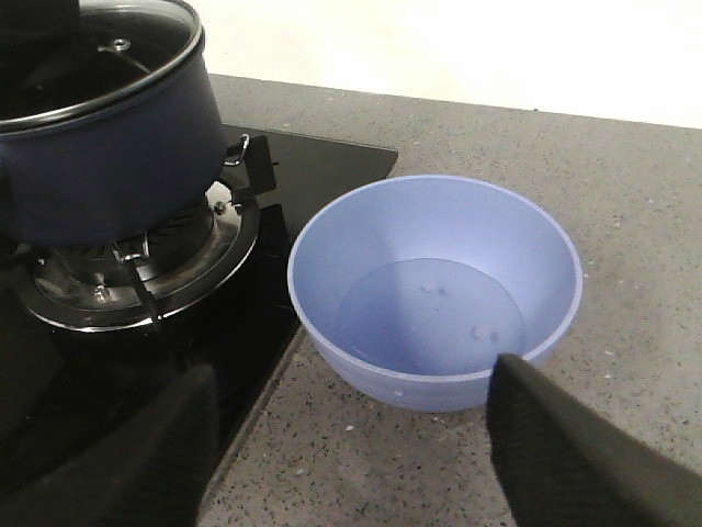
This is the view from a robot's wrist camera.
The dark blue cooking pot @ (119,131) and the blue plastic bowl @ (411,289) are 18.8 cm apart.
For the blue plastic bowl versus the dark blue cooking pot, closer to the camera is the dark blue cooking pot.
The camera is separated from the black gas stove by 31.9 cm.
